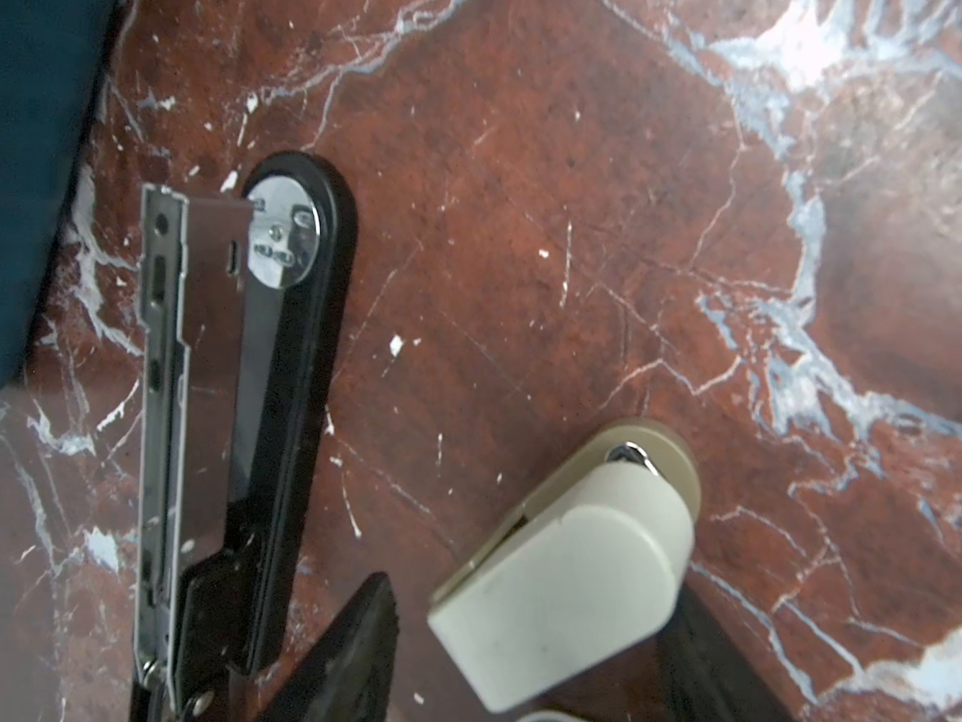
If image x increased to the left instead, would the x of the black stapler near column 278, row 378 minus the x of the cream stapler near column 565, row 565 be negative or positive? positive
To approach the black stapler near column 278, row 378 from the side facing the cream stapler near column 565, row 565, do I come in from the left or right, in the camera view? right
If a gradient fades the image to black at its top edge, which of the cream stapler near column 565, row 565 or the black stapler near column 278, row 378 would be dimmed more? the black stapler
